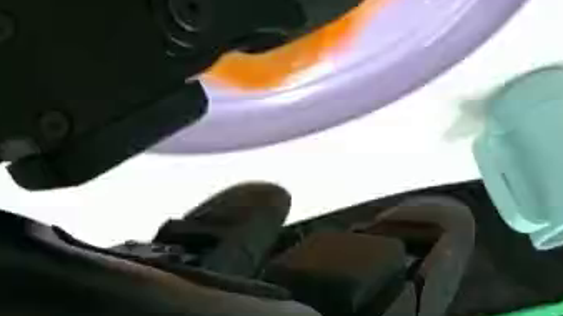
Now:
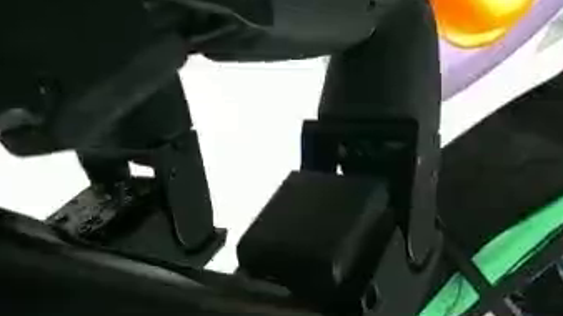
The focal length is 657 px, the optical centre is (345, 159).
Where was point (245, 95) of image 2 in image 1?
out of view
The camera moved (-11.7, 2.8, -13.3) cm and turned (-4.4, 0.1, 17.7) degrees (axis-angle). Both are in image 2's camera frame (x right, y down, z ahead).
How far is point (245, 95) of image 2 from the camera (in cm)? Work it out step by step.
Match in image 1: out of view, so can't triangulate
Depth ~ 30.8 cm
